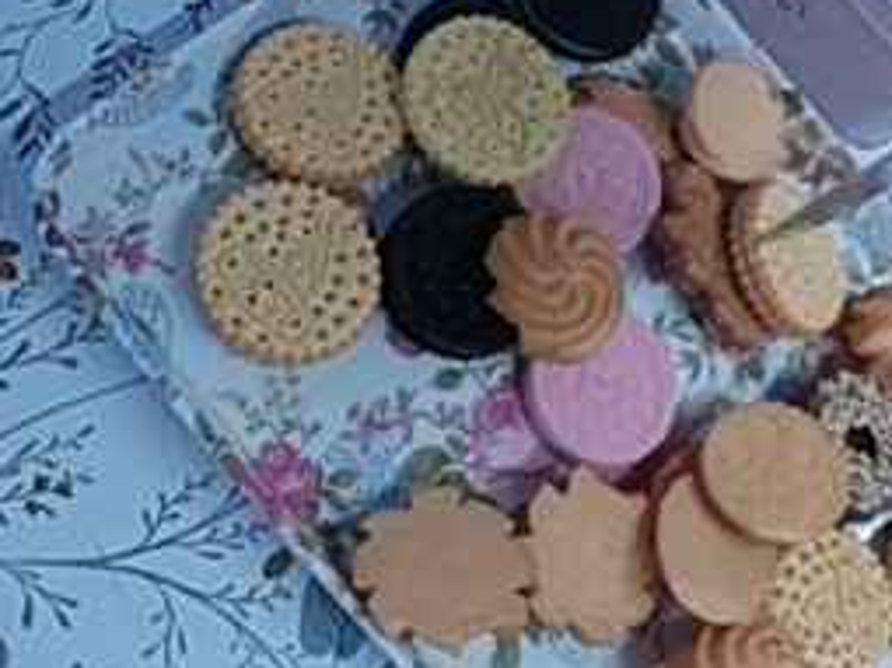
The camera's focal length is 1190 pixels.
**To head to the tan cookie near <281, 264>, should the floral tray near <330, 442> move down or up in the image?**
up

**Considering only horizontal position, should the tan cookie be moved right or left to be centred in the frame?**
right

**Is the tan cookie more than 11 cm wide from edge to edge? Yes or no?**
no

